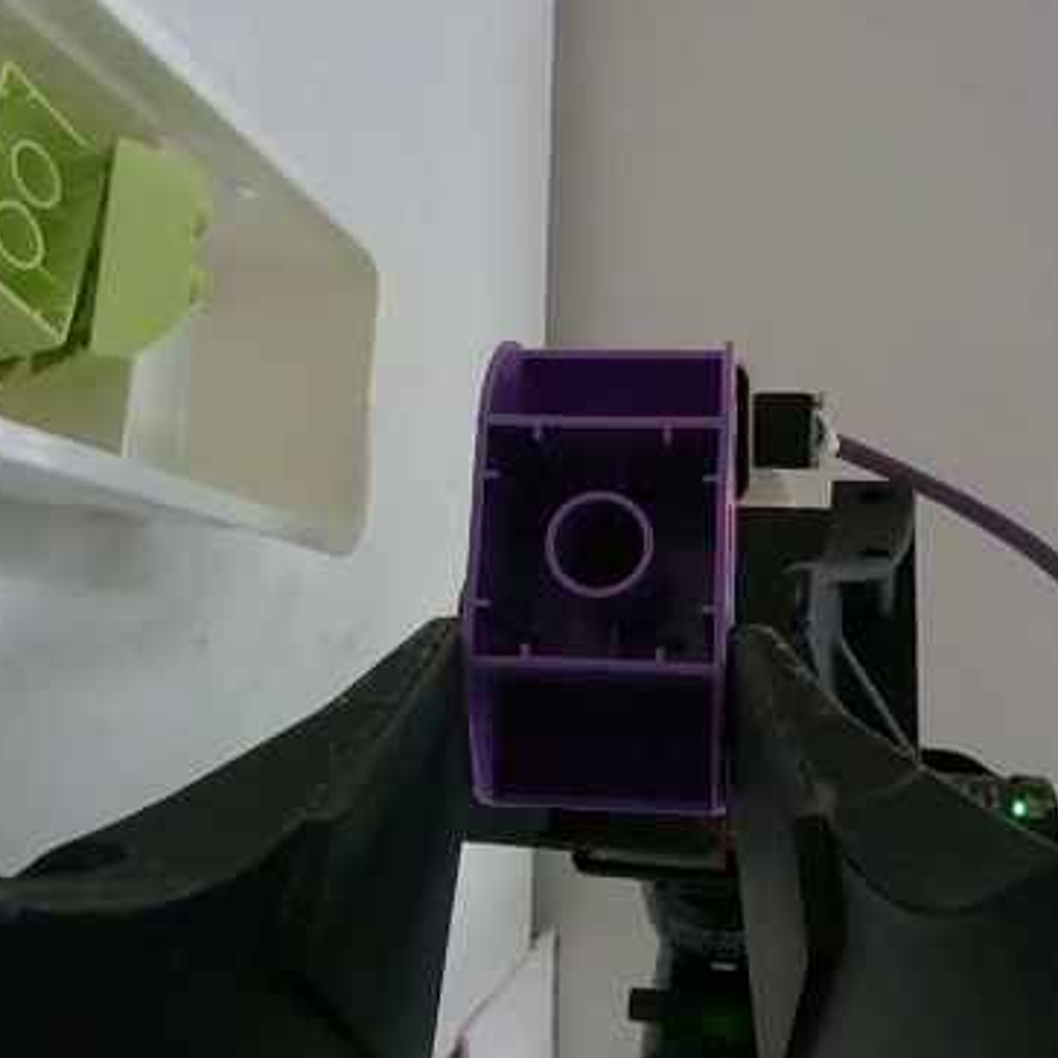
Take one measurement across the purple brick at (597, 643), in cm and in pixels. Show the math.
Actual size ≈ 5.9 cm
Opposite edges: (595, 808), (602, 353)
Size in pixels = √((602 - 595)² + (808 - 353)²) = 455 px
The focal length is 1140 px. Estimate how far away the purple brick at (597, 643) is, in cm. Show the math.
Distance = focal length · actual size / size in pixels = 1140 · 5.9 / 455 = 14.8 cm
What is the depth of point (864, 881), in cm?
6.6
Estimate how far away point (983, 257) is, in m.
0.762
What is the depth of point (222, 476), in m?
0.342
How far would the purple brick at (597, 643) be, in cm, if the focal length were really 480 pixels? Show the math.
Distance = focal length · actual size / size in pixels = 480 · 5.9 / 455 = 6.2 cm
